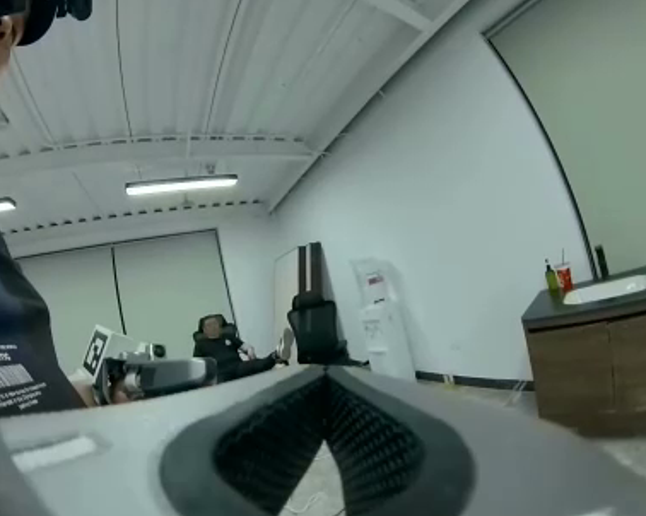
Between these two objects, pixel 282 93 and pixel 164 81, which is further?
pixel 282 93

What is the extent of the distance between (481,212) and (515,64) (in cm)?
106.9

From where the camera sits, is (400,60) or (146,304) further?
(146,304)

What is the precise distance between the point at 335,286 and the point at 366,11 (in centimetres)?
282.7

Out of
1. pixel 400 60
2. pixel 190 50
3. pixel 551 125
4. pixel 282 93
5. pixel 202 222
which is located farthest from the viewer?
pixel 202 222

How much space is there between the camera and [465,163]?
1.586m

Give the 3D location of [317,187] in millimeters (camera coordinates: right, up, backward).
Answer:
(-79, 917, -3241)

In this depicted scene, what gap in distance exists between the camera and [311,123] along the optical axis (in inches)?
101.69

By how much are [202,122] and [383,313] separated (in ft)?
7.879

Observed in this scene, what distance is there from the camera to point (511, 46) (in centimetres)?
116.7

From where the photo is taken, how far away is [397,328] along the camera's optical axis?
2.263m

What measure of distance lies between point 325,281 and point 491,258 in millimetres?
2098

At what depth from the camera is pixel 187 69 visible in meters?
1.441

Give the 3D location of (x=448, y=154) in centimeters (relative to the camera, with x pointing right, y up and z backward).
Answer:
(92.2, 75.0, -167.9)

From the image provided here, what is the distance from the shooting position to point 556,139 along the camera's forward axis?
1.141m

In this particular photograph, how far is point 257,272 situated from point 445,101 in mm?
3645

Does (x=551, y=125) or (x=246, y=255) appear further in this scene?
(x=246, y=255)

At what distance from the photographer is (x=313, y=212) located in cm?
340.8

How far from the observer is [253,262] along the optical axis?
429.8 centimetres

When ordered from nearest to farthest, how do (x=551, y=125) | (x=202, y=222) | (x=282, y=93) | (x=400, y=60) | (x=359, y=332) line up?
(x=551, y=125) < (x=400, y=60) < (x=282, y=93) < (x=359, y=332) < (x=202, y=222)

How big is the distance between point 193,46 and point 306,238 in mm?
2697

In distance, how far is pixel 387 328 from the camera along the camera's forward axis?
2204mm

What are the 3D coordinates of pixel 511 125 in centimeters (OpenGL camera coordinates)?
(117.6, 80.9, -125.7)
